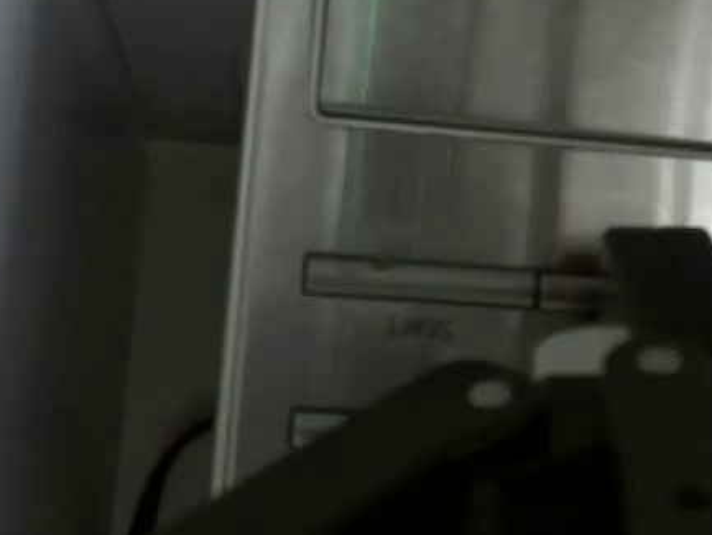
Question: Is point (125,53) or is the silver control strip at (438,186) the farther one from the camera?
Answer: Point (125,53).

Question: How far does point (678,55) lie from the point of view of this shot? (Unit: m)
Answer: Approximately 0.179 m.

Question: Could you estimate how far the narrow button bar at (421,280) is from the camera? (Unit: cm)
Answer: Approximately 17.5 cm.

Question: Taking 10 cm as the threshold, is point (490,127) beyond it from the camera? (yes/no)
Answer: Yes.

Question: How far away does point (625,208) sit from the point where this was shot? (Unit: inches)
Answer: Approximately 7.0 in.

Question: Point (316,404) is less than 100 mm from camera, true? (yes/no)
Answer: No.

